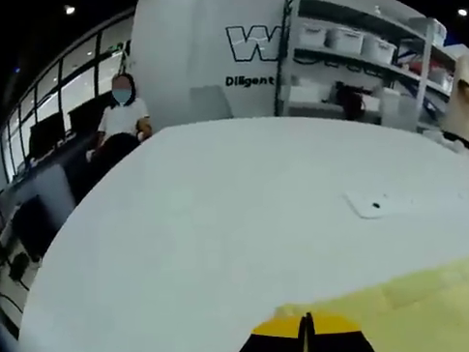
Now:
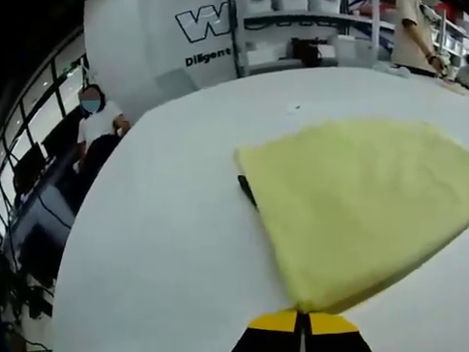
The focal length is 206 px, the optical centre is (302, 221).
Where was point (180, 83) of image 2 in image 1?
[214, 101]
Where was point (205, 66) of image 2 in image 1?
[244, 90]
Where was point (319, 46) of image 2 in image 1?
[364, 97]
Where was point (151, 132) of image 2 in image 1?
[151, 168]
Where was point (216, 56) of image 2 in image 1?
[257, 83]
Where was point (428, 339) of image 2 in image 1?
out of view
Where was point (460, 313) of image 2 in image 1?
out of view
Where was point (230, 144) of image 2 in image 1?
[264, 288]
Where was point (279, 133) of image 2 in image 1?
[359, 284]
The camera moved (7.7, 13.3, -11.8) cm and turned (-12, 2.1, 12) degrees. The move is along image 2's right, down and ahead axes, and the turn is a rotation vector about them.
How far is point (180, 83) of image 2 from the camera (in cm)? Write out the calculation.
Match in image 1: (214, 101)
Lens distortion: too large to triangulate
Estimated depth ≈ 123.2 cm
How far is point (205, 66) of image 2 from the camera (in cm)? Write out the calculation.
Match in image 1: (244, 90)
Lens distortion: too large to triangulate
Estimated depth ≈ 161.3 cm
